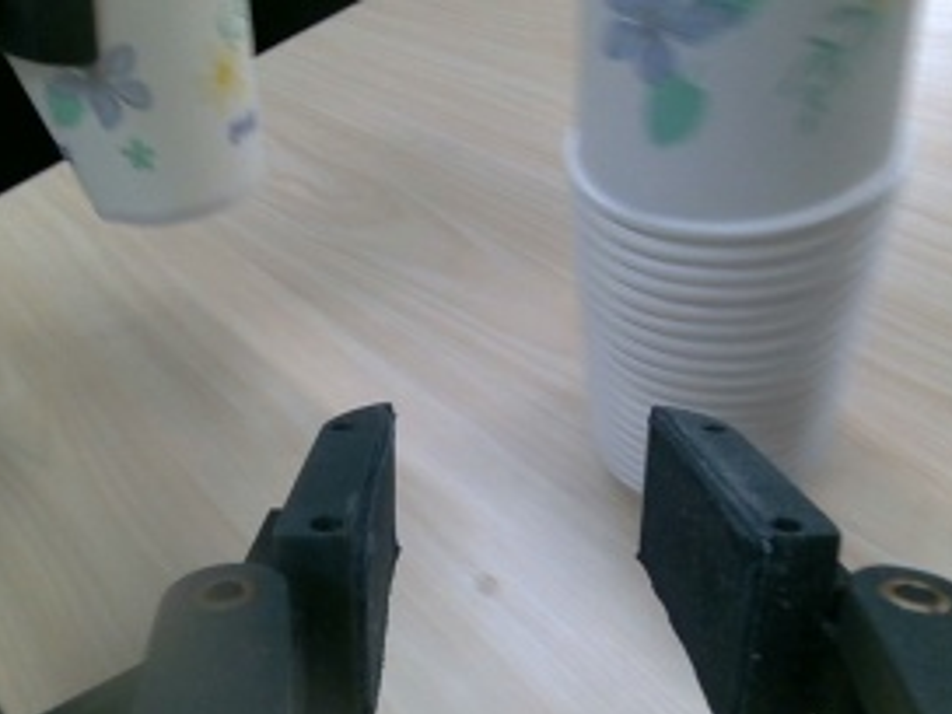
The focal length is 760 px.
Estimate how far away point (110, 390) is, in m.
0.314
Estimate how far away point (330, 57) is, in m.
0.489
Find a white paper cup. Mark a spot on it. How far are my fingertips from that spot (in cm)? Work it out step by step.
Where the fingertips would meet: at (513, 463), depth ≈ 11.2 cm
White paper cup: at (740, 92), depth ≈ 13.1 cm
Forward = object depth - fingertip depth = 13.1 - 11.2 = 1.9 cm
Right of the fingertips ≈ 4.1 cm
Down from the fingertips ≈ -6.3 cm
Total distance = √(forward² + right² + down²) = √(1.9² + 4.1² + (-6.3)²) = 7.8 cm
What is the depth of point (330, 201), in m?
0.375
